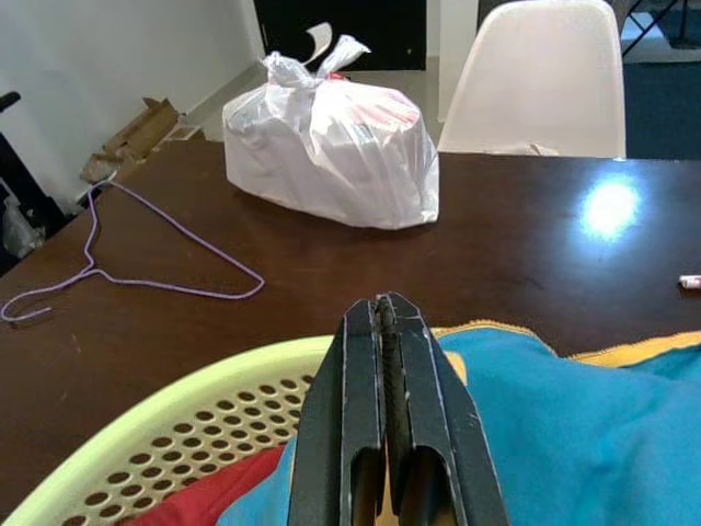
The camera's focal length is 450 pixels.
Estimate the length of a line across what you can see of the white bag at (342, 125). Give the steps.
Physical size ≈ 20.8 cm
Opposite edges: (239, 96), (437, 153)
Size in pixels = √((437 - 239)² + (153 - 96)²) = 206 px
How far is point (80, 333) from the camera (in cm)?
39.3
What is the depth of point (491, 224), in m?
0.452
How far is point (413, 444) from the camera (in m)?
0.065
